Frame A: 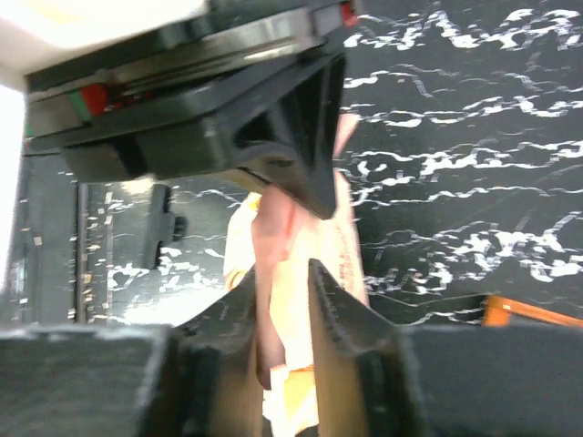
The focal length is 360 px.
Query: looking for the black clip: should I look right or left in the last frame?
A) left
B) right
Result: A
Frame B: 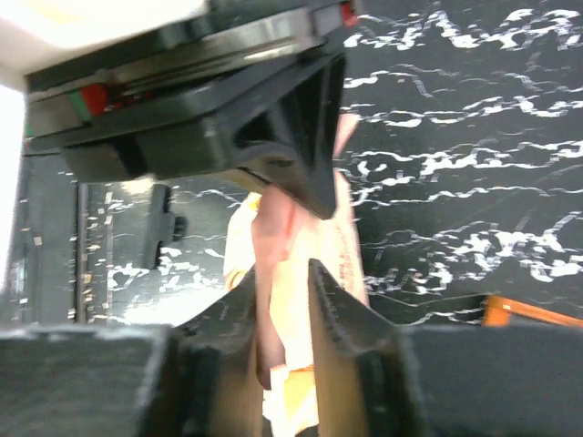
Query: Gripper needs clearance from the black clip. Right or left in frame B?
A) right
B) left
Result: A
